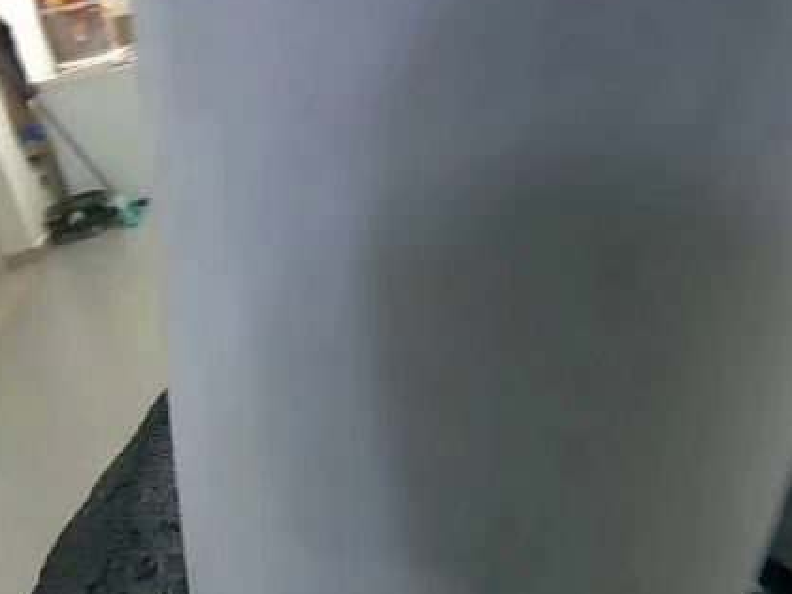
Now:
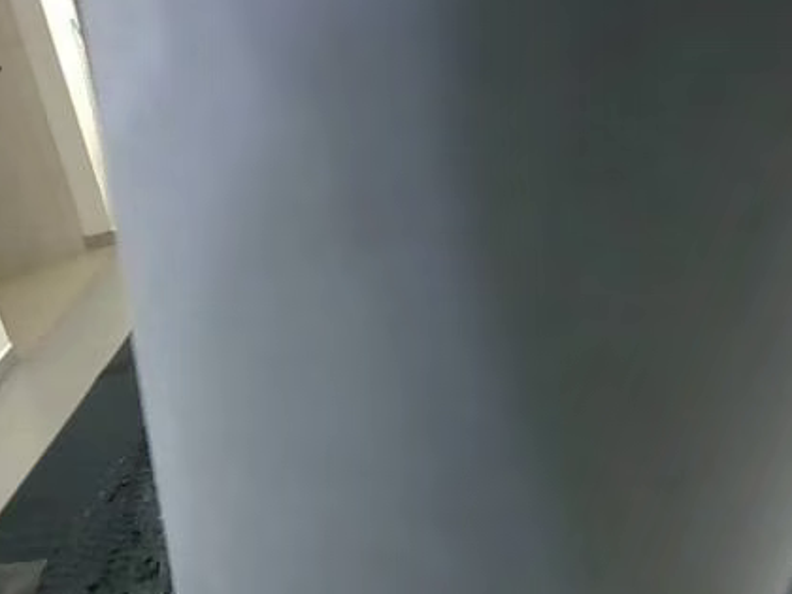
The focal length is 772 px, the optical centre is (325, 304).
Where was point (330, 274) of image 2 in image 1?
out of view
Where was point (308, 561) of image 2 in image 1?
out of view
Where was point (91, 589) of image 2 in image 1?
on the gripper
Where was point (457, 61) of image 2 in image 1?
out of view
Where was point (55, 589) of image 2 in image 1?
on the gripper
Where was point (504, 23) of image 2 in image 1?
out of view
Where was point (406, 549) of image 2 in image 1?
out of view
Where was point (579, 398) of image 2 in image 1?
out of view
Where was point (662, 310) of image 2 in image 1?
out of view
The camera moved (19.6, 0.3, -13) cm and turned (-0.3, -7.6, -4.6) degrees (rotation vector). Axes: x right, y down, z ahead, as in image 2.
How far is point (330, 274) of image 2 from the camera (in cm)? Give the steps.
Match in image 1: out of view, so can't triangulate
Depth by eye ≈ 5.3 cm
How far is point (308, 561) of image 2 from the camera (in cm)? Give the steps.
Match in image 1: out of view, so can't triangulate
Depth by eye ≈ 6.1 cm
